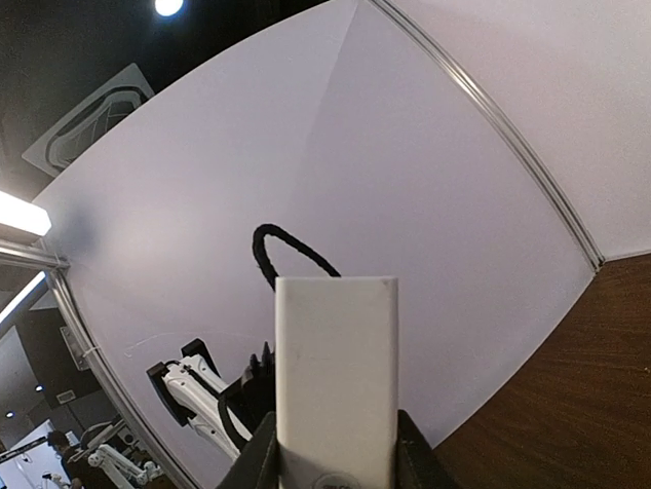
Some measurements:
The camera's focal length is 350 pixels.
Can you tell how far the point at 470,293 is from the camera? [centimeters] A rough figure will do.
About 65 cm.
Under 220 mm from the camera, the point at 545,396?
No.
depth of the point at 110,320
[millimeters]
About 596 mm.
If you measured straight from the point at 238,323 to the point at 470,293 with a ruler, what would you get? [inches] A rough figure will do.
About 18 in.
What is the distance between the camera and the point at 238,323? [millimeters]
About 614 mm.
